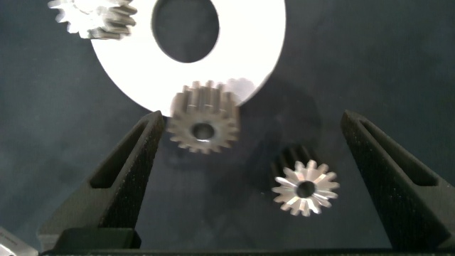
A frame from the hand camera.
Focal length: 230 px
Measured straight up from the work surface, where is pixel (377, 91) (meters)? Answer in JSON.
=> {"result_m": 0.000}
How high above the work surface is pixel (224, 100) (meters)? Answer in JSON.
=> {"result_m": 0.038}
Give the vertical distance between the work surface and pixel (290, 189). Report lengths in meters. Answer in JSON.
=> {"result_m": 0.028}
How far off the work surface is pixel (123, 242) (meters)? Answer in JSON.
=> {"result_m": 0.135}
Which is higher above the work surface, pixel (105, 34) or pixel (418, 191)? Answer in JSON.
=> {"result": "pixel (418, 191)"}
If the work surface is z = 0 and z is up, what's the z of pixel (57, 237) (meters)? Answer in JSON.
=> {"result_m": 0.133}
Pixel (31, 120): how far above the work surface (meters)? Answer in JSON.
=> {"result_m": 0.000}
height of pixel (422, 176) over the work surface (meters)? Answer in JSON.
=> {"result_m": 0.106}
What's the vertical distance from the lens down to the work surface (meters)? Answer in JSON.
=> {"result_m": 0.180}
